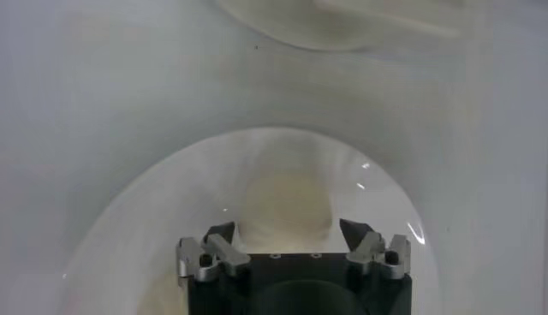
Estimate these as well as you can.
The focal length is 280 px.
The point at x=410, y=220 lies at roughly 24.9 cm from the camera.
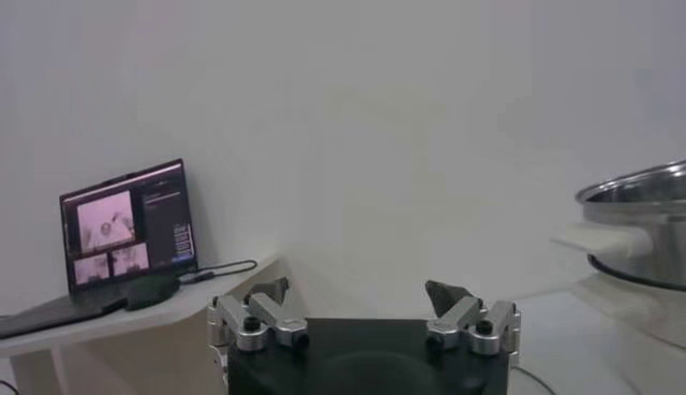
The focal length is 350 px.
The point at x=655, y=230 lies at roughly 28.6 cm from the camera.
